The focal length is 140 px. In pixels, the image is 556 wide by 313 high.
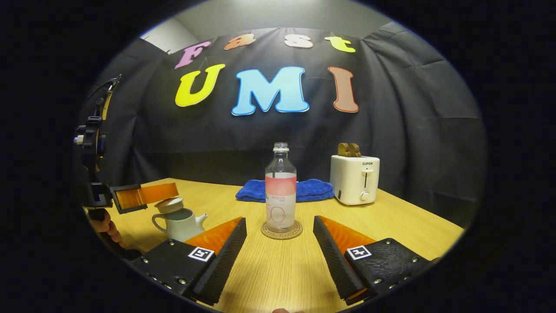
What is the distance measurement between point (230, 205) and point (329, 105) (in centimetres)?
61.8

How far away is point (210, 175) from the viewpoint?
0.646m

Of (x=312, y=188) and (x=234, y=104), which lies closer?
(x=312, y=188)

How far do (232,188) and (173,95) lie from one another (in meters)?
0.750

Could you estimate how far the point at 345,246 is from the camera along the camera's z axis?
7.7cm

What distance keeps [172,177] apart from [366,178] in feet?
3.003

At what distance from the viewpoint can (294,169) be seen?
0.239m

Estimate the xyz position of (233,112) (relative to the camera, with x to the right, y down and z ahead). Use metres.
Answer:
(-0.220, -0.260, 0.599)

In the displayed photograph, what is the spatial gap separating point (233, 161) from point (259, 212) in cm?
35.4

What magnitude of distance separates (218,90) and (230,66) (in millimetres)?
195

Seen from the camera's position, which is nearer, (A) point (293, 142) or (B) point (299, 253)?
(B) point (299, 253)

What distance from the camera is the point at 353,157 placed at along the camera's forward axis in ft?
1.211

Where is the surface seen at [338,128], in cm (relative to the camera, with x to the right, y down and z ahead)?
(26.8, -16.8, 57.6)

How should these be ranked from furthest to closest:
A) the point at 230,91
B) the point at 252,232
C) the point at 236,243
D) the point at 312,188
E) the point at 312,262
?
the point at 230,91, the point at 312,188, the point at 252,232, the point at 312,262, the point at 236,243

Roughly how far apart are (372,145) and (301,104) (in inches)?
15.80

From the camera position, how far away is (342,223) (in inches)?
10.35

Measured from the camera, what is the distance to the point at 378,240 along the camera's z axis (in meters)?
0.164

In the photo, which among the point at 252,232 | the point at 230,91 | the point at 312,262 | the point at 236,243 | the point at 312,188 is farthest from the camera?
the point at 230,91

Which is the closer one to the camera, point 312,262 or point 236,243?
point 236,243

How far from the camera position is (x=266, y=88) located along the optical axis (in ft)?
1.911

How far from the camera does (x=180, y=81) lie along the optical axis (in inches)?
23.23

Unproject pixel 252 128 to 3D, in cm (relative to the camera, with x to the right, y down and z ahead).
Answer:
(-12.1, -16.4, 60.3)

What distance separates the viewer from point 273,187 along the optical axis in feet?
0.750
